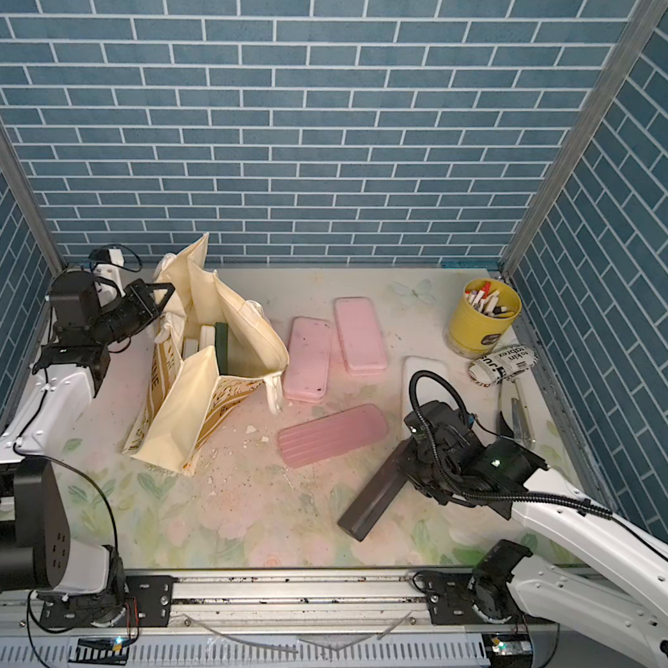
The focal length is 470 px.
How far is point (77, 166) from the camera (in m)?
1.04
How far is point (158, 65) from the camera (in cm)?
87.9
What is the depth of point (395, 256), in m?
1.25
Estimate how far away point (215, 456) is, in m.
0.91
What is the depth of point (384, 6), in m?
0.80
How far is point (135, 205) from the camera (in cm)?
112.4
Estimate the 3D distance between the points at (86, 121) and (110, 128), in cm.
4.8
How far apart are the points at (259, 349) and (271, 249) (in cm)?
45.7
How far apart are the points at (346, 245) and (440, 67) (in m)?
0.47
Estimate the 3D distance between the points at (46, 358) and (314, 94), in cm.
68.4
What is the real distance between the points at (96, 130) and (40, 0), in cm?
23.9
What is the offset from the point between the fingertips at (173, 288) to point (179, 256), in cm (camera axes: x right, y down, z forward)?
1.1, -5.8, 0.1
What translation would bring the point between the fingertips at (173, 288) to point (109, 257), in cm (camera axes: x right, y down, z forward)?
-9.4, -4.9, -6.0
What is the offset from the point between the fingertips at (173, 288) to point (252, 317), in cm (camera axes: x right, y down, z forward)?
14.1, 5.1, -2.7
